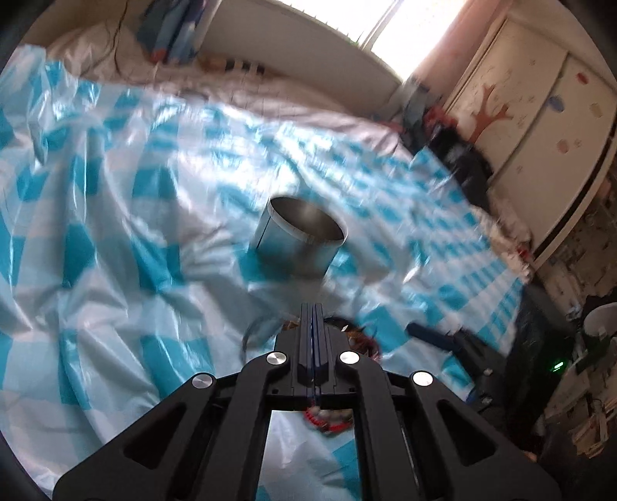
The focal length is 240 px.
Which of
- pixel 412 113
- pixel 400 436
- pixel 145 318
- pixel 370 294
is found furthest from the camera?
pixel 412 113

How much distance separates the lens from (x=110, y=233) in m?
0.16

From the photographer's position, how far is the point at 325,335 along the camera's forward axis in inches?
3.71

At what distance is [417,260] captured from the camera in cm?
40.9

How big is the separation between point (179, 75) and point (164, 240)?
28.11 inches

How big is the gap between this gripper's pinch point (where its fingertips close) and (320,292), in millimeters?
123

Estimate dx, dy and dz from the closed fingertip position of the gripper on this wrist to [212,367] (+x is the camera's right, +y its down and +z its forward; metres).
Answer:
(-0.064, 0.045, 0.009)

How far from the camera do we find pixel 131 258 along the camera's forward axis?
16.4 cm

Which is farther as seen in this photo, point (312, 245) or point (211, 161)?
point (211, 161)

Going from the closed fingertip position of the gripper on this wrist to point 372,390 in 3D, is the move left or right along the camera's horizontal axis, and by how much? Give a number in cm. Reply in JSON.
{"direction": "right", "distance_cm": 2.0}

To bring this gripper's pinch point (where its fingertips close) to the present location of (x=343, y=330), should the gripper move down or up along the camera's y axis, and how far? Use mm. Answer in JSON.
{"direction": "down", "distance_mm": 36}

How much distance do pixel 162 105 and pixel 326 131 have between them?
1.728 feet

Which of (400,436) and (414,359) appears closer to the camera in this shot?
(400,436)

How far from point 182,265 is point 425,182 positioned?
0.95m

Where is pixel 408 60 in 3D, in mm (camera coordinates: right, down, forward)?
(670, -1254, 1073)

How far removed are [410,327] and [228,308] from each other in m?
0.17

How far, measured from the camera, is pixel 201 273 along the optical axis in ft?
0.65

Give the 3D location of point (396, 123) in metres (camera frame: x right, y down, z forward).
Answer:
(0.551, -0.782, 1.230)

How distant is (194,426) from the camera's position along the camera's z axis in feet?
0.14

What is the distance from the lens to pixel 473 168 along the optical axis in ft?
2.80

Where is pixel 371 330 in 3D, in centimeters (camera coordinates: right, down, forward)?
(7.2, 8.8, 24.7)

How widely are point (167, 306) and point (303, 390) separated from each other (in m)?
0.14

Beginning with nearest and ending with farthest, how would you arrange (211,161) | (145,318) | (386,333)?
(145,318) < (386,333) < (211,161)

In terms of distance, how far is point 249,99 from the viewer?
25.53 inches

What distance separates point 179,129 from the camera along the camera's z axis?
1.199 ft

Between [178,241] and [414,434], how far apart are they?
0.23 meters

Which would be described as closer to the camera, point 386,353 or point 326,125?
point 386,353
